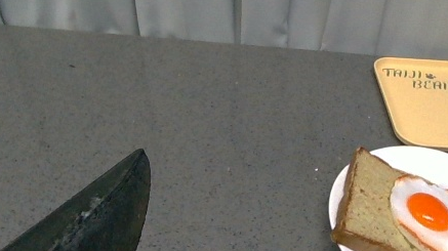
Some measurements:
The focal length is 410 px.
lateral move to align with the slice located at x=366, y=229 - right 7 cm
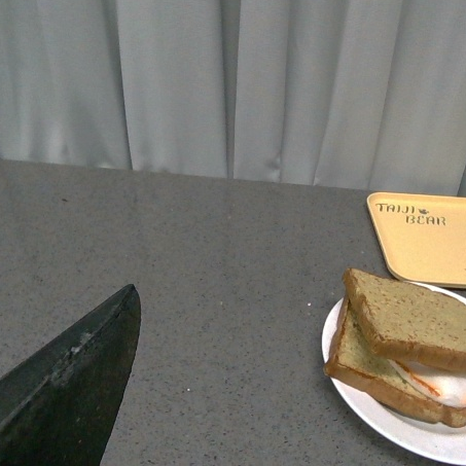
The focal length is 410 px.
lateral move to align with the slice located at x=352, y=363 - right 6 cm
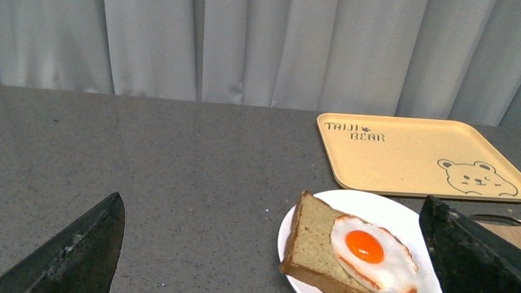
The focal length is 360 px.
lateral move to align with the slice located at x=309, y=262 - right 6 cm
